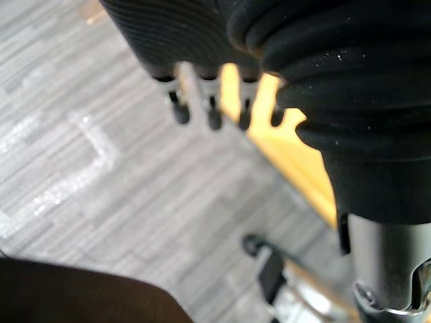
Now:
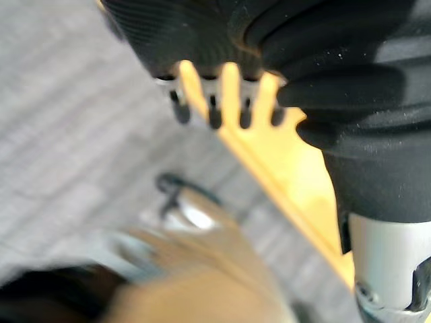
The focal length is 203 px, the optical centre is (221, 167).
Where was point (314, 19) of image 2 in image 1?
on the gripper
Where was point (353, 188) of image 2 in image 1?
on the gripper
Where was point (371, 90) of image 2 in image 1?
on the gripper
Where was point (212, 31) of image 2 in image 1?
on the gripper
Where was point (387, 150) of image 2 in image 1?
on the gripper
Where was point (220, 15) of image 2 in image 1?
on the gripper
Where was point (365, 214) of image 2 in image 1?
on the gripper
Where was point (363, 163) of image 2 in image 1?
on the gripper
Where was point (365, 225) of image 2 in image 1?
on the gripper
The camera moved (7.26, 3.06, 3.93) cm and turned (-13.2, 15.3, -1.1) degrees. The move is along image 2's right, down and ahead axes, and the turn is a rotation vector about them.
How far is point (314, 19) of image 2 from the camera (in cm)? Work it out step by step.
In image 1: it moves with the camera, so can't triangulate
Estimated depth ≈ 4.8 cm
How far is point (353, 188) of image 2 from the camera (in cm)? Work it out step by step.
In image 1: it moves with the camera, so can't triangulate
Estimated depth ≈ 7.2 cm
